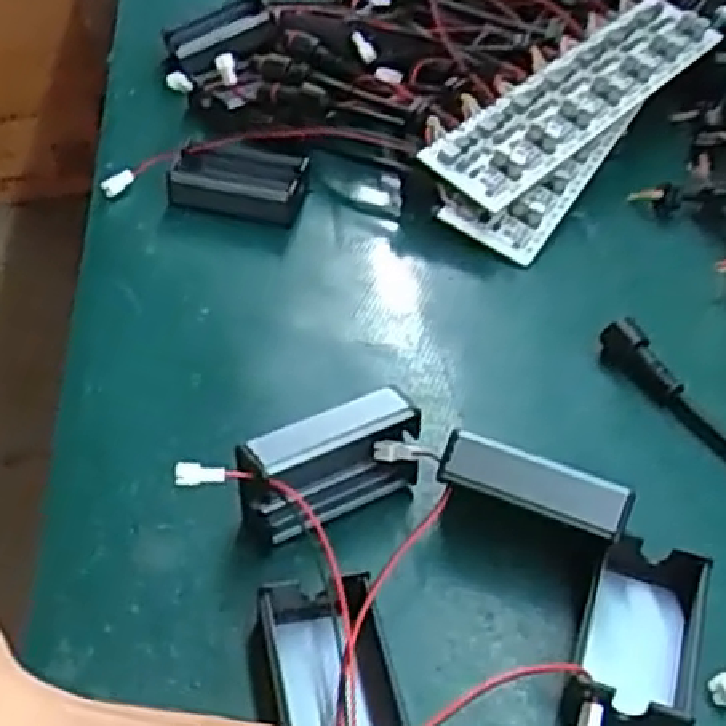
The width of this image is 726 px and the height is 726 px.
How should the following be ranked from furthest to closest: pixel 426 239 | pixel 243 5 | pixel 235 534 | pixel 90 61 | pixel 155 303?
pixel 90 61 > pixel 243 5 > pixel 426 239 > pixel 155 303 > pixel 235 534

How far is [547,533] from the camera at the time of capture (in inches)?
11.84

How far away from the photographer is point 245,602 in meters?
0.27

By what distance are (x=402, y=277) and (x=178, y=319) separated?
9.2 centimetres

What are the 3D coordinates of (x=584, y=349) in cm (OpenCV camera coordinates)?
(7.8, -0.5, 35.8)

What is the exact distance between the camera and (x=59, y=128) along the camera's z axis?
1494 millimetres

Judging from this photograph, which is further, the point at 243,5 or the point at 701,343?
the point at 243,5

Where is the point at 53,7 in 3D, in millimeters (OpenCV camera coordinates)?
(-428, -492, 1369)

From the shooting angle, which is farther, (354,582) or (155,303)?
(155,303)

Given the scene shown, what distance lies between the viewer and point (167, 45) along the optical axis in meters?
0.49

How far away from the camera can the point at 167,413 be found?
32.1 centimetres

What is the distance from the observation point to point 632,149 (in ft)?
1.50

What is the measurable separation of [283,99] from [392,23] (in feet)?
0.22

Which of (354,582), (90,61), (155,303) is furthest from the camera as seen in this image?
(90,61)

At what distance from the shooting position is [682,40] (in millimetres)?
469

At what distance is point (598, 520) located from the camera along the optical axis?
0.27 m

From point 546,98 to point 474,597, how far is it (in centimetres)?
23.6

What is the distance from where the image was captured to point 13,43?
1.34m

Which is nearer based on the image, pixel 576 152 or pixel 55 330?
pixel 576 152

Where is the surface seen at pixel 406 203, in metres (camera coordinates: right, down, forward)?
(0.018, -0.066, 0.416)

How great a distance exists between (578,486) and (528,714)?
6.0 centimetres

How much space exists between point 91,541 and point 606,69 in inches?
12.02

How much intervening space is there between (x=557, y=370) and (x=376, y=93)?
0.16 metres
